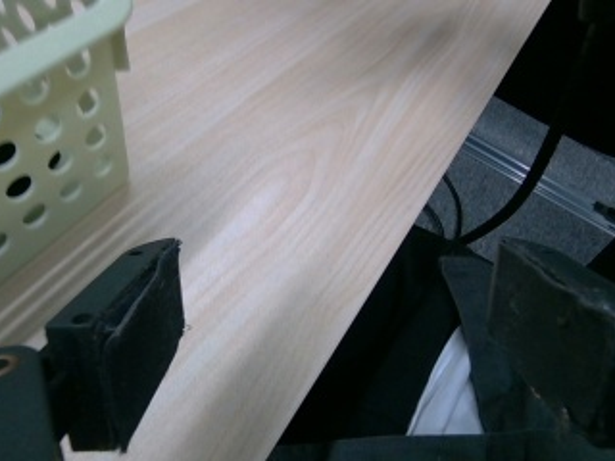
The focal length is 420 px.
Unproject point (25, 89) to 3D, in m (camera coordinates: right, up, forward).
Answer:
(-0.078, 0.039, 0.113)

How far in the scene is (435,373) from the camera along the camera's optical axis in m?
0.25

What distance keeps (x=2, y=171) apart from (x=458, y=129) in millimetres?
226

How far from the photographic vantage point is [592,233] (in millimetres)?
1224

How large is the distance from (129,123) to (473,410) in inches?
9.67

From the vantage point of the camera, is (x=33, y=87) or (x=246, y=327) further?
(x=246, y=327)

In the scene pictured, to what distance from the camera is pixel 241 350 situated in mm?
153

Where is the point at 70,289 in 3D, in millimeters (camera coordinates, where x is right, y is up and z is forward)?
(-87, -22, 152)

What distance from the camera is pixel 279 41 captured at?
0.26 metres

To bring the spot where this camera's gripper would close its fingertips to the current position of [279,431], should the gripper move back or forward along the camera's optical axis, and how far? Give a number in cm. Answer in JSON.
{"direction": "forward", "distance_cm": 2.7}

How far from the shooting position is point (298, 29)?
275 millimetres

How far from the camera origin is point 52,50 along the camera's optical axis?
0.10 metres

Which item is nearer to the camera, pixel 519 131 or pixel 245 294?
pixel 245 294

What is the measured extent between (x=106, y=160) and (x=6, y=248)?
0.05 m

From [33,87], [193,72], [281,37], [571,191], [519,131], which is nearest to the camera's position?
[33,87]

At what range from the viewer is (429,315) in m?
0.27

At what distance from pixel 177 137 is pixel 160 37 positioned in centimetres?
8.1

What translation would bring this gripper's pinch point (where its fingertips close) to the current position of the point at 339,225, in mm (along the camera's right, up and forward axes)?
(6, 10, 80)

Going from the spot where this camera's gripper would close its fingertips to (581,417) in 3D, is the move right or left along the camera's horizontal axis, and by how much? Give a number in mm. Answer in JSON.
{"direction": "right", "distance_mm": 36}

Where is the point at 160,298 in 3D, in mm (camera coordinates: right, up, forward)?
(-30, -14, 84)

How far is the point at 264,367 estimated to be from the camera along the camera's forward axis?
0.15 m

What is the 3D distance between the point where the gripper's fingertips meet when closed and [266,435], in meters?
0.07

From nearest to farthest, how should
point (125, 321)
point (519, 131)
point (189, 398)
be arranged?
point (125, 321) < point (189, 398) < point (519, 131)

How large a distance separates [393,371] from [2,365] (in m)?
0.22

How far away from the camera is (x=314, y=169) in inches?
8.23

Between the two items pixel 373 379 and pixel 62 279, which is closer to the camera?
pixel 62 279

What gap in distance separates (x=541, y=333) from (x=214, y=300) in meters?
0.12
